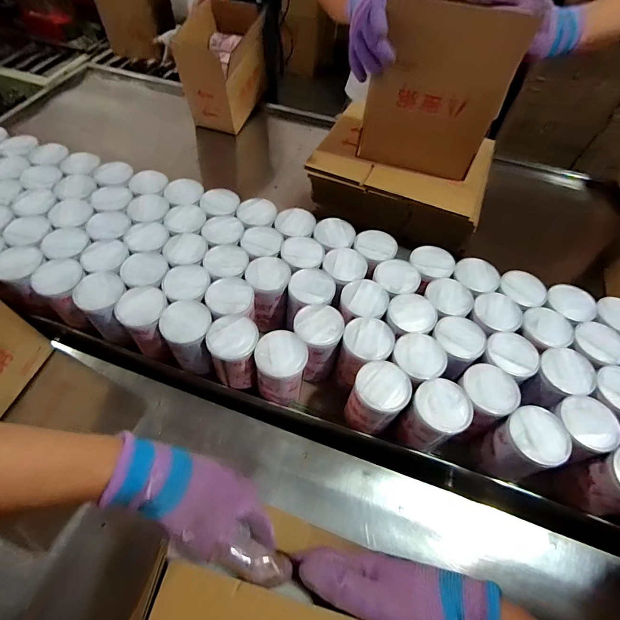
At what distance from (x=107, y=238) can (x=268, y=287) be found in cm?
25.0

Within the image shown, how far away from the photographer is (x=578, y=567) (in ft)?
1.499

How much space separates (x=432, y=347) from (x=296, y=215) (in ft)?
0.943

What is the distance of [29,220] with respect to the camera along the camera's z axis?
543 mm

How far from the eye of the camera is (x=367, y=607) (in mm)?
244

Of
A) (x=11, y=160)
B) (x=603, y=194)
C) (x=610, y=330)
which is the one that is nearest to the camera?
(x=610, y=330)

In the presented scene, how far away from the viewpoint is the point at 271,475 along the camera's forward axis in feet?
1.625

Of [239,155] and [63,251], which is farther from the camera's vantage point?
[239,155]

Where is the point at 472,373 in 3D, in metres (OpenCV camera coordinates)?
(0.193, 0.077, 0.454)

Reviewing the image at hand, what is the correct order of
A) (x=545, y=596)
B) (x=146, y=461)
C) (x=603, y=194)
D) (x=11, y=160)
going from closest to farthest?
1. (x=146, y=461)
2. (x=545, y=596)
3. (x=11, y=160)
4. (x=603, y=194)

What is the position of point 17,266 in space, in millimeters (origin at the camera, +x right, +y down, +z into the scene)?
(-397, -58, 486)

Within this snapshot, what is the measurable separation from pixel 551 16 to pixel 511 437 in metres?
0.581

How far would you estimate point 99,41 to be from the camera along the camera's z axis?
1.346 metres

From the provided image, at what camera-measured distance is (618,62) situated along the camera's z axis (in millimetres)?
1333

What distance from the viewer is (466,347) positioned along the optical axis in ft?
1.586

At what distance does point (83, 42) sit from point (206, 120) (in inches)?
36.00

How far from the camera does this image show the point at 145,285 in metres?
0.487

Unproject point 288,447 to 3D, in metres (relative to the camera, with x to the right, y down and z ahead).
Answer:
(-0.032, 0.196, 0.524)

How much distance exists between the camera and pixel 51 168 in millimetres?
612

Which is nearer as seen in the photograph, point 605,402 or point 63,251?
point 605,402

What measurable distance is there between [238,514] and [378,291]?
1.105ft

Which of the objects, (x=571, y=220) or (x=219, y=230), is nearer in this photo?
(x=219, y=230)

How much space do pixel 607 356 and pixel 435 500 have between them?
0.289 metres
